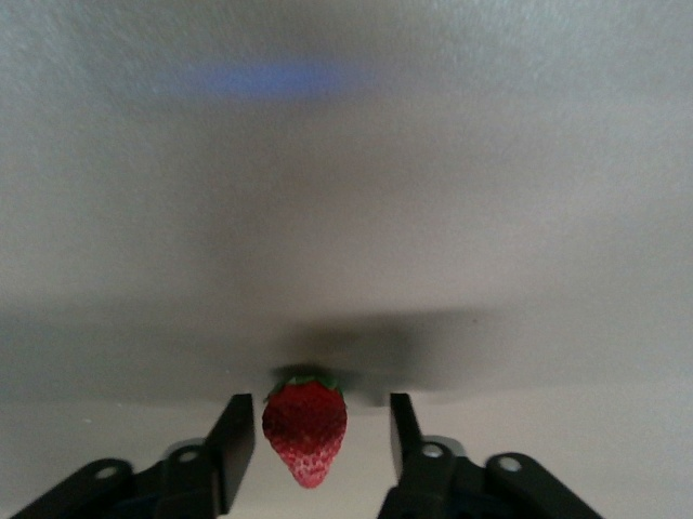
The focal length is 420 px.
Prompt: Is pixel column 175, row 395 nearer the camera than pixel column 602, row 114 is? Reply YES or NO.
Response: NO

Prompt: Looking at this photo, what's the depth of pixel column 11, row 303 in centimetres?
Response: approximately 14.6 centimeters

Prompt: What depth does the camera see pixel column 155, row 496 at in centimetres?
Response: approximately 10.4 centimeters

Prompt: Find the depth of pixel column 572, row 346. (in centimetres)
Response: approximately 15.6 centimeters

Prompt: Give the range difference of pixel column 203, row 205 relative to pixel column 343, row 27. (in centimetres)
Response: approximately 2.5 centimeters

